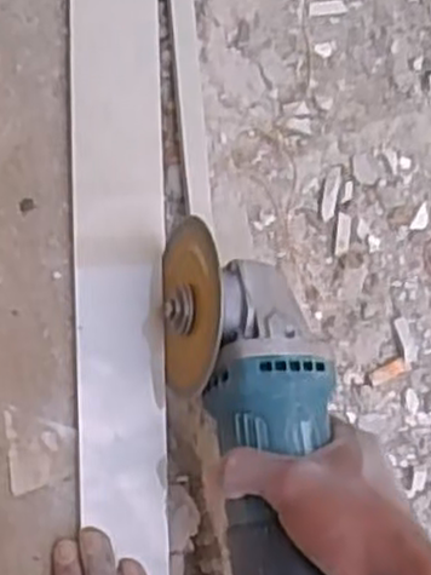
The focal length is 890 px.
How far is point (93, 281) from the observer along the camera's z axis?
52.5 cm

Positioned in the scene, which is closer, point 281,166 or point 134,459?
point 134,459

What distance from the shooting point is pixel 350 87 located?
652 millimetres

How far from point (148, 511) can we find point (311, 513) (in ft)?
0.398

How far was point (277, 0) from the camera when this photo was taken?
65.8 centimetres

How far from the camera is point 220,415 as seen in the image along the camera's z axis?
19.28 inches

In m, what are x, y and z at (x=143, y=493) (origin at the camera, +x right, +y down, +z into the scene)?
(-0.042, 0.120, 0.508)

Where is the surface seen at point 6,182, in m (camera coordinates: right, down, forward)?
(-0.125, -0.063, 0.535)

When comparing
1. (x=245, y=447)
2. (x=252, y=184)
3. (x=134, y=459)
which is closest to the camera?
(x=245, y=447)

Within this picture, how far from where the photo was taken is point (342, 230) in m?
0.633

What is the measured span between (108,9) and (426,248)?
0.271 meters

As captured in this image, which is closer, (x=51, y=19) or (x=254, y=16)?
(x=51, y=19)

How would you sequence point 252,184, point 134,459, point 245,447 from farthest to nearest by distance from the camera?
point 252,184 > point 134,459 > point 245,447

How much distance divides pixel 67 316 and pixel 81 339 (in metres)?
0.018

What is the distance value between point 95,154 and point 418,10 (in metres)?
0.286

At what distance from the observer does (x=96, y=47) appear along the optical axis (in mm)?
555

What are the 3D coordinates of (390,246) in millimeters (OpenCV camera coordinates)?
(121, -27, 645)

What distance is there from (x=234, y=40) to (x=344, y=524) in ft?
1.182

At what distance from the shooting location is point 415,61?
676mm

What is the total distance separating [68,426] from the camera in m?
0.509

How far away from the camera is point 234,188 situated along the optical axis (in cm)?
61.6

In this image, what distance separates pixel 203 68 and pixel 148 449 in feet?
0.875

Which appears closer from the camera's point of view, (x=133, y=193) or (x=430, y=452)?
(x=133, y=193)
